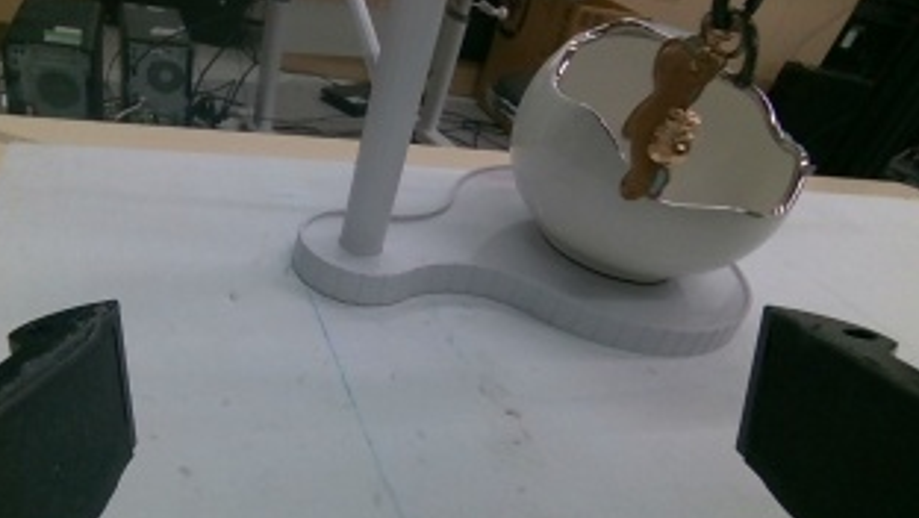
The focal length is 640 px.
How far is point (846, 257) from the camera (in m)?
0.449
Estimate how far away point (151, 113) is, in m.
1.557
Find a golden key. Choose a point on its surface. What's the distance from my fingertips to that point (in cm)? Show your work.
Where the fingertips would meet: pixel (425, 336), depth ≈ 11.4 cm
Golden key: pixel (658, 125), depth ≈ 24.9 cm
Forward = object depth − fingertip depth = 24.9 − 11.4 = 13.5 cm
Right of the fingertips ≈ 10.3 cm
Down from the fingertips ≈ -7.4 cm
Total distance = √(forward² + right² + down²) = √(13.5² + 10.3² + (-7.4)²) = 18.5 cm
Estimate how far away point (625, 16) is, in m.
2.089
